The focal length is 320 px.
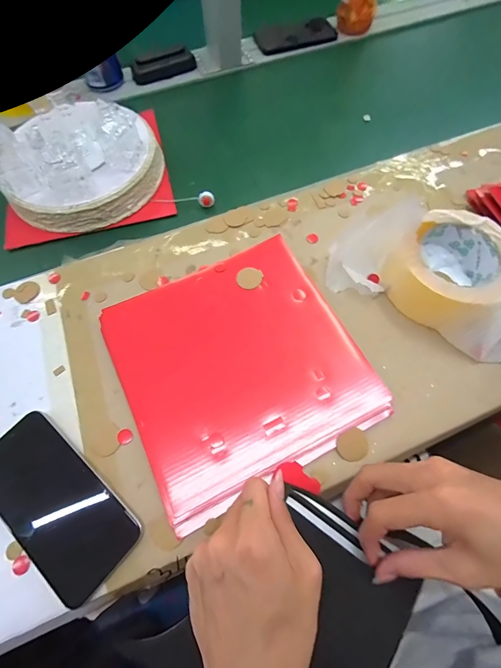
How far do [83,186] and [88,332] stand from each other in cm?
18.1

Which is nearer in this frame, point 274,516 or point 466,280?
point 274,516

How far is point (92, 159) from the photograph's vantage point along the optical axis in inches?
15.69

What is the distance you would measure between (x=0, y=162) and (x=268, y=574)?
1.600 ft

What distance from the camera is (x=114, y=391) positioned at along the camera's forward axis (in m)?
0.325

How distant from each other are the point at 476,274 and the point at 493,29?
2.508ft

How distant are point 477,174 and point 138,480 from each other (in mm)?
549

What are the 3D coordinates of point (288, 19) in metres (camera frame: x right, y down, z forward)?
(0.098, -0.819, 0.840)

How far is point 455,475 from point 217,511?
18.4 centimetres

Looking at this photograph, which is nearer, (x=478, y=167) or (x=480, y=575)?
(x=480, y=575)

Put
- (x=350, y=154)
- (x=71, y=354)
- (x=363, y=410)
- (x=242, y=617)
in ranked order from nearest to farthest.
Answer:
(x=242, y=617) → (x=363, y=410) → (x=71, y=354) → (x=350, y=154)

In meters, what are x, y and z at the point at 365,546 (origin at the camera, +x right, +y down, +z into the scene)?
(0.081, 0.150, 0.228)

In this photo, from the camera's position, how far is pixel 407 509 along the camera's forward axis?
0.682ft

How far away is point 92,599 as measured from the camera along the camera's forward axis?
25.6 centimetres

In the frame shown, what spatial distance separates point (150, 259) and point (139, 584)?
325 mm

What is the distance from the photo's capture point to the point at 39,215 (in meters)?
0.401

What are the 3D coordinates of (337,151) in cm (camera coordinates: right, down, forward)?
(19.5, -40.9, 72.2)

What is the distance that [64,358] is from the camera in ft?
1.125

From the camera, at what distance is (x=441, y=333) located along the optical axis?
339 millimetres

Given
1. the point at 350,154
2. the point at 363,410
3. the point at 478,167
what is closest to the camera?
the point at 363,410

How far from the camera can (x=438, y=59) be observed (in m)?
0.686

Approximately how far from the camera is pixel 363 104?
68.0 cm

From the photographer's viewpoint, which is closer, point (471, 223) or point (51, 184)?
point (471, 223)
